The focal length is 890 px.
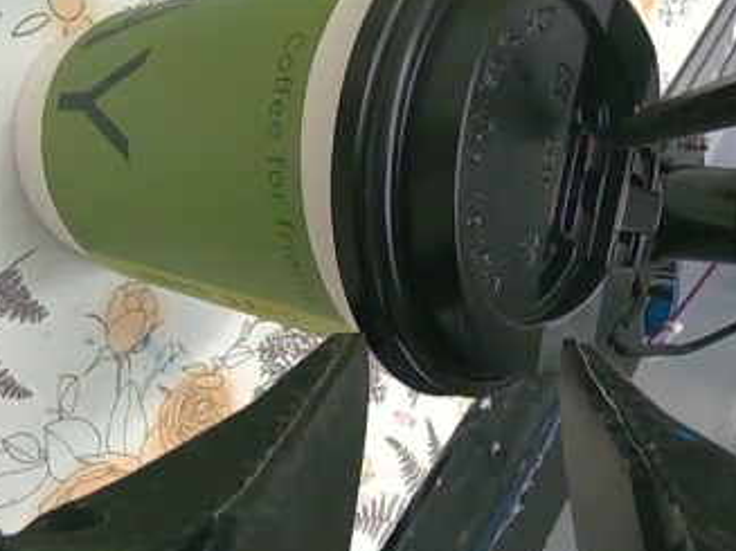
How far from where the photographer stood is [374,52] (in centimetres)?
13.4

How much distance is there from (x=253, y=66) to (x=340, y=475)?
0.07 metres

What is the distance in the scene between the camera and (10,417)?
21.7 centimetres

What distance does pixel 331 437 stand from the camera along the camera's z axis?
0.363ft

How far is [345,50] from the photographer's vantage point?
0.14 meters

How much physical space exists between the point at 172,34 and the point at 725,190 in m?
0.43

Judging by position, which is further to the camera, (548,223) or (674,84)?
(674,84)

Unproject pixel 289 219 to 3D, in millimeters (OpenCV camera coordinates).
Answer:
(-13, -9, 147)

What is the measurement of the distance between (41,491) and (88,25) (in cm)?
11.4

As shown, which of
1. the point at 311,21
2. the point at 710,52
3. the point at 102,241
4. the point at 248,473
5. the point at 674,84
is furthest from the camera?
the point at 710,52

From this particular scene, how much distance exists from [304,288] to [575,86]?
0.06 metres

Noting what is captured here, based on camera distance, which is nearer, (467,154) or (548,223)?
(467,154)

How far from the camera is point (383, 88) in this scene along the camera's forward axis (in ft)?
0.44

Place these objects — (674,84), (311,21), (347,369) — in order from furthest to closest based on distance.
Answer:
1. (674,84)
2. (311,21)
3. (347,369)

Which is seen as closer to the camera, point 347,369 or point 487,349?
point 347,369

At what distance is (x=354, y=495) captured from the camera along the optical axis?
0.13 m

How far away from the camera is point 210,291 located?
18.3 centimetres

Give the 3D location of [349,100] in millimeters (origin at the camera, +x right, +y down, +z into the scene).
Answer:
(-3, -27, 135)

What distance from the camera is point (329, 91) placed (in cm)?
13.9

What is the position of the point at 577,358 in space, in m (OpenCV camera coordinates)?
(0.031, 0.012, 0.128)

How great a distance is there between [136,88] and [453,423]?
9.65 inches

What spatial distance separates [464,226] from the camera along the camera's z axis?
13.8cm

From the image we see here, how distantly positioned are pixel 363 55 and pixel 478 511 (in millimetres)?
320
